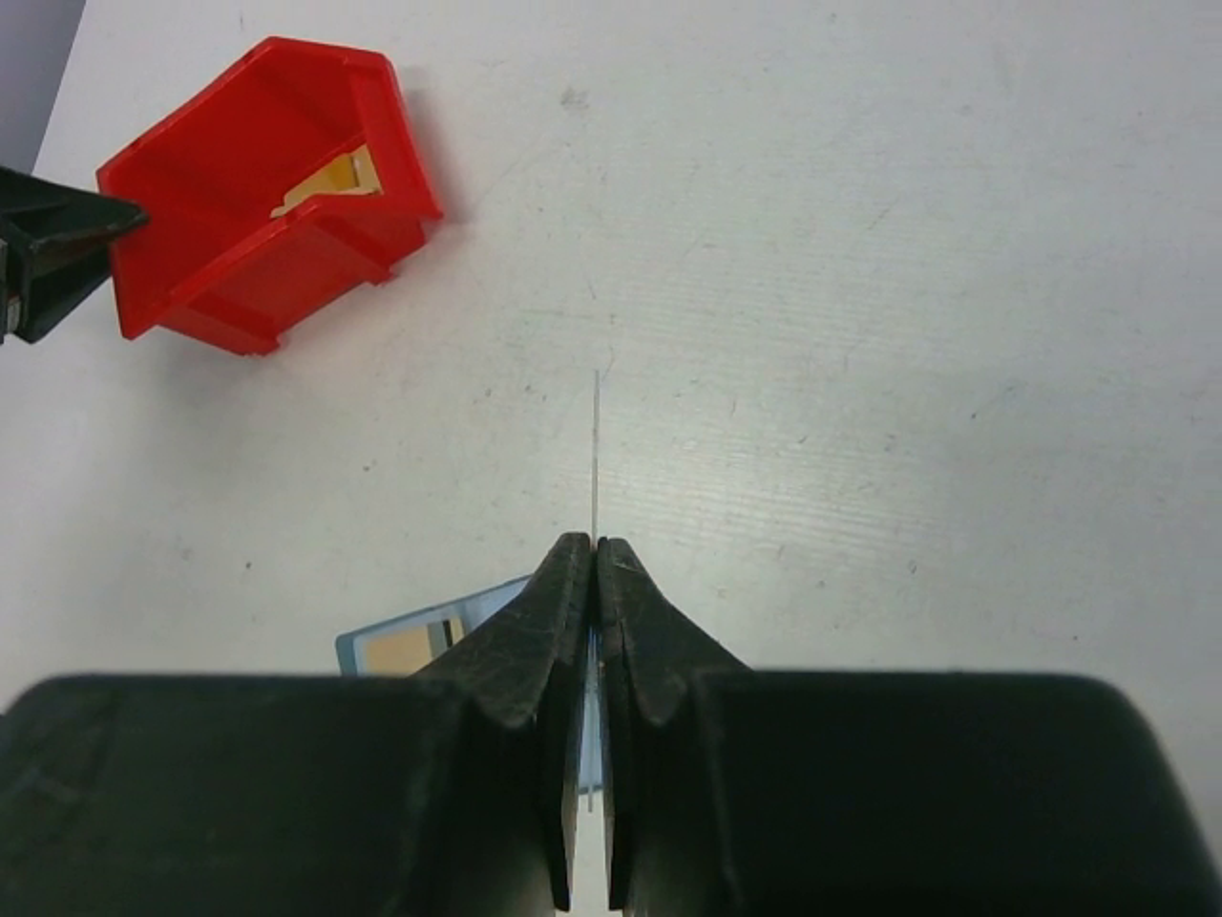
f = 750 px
How long does the red plastic bin @ (x=222, y=272) measure from end to end? No need to be exact. Write numbers in words. Answer: seven inches
